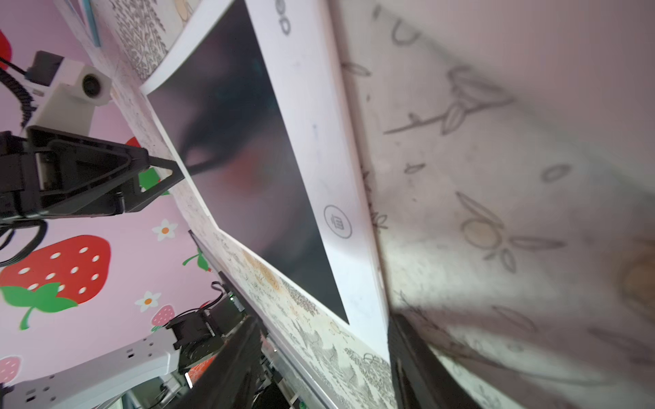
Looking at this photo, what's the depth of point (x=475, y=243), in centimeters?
5.2 centimeters

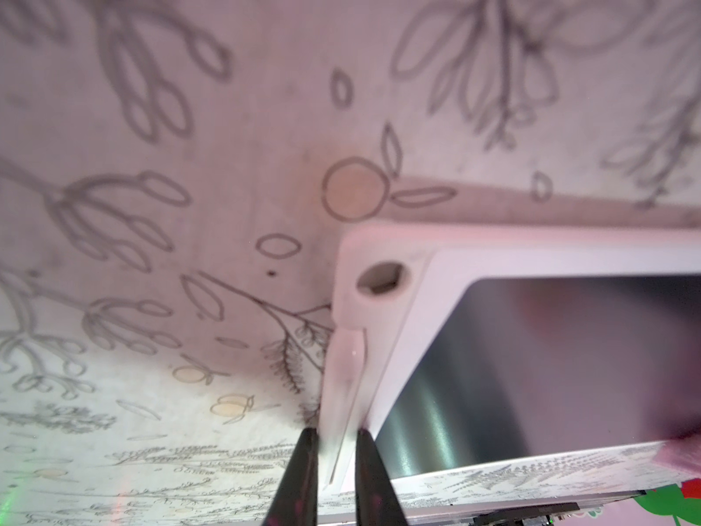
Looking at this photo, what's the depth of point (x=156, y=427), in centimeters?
8.1 centimeters

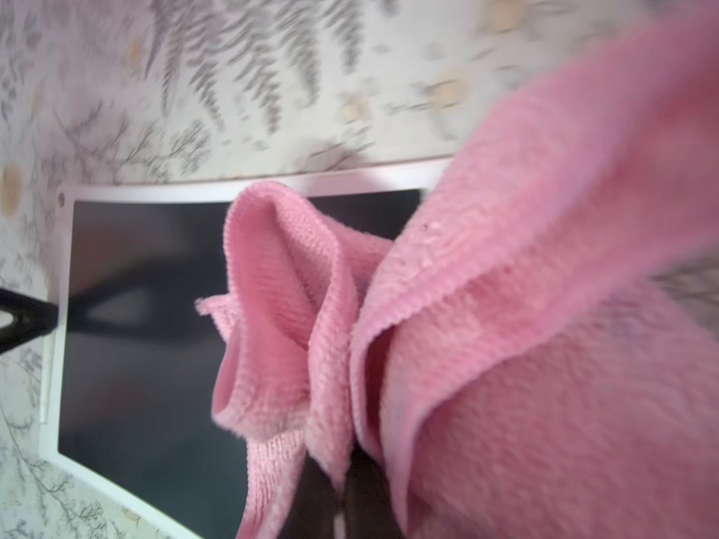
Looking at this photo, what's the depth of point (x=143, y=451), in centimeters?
14.5 centimeters

